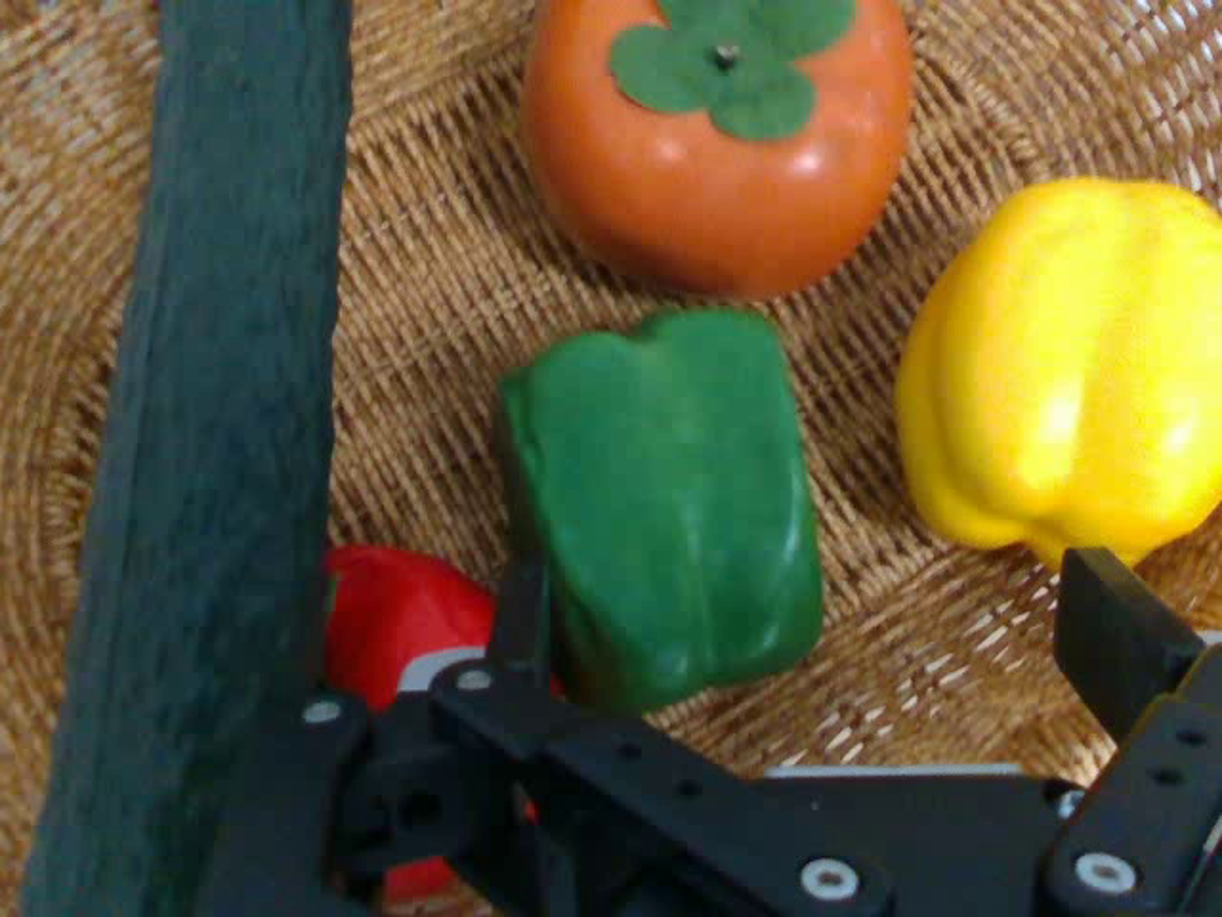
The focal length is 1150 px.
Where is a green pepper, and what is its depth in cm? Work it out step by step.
Pixel: (663, 501)
Edge pixels: (627, 333), (698, 695)
Span in pixels = sqrt((698 - 627)**2 + (695 - 333)**2) = 369 px
Real span ~ 7.6 cm
Depth = focal length * real span / span in pixels = 1150 * 7.6 / 369 = 23.7 cm
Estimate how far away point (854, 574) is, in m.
0.29
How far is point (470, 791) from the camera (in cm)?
13.2
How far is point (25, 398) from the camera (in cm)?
27.7
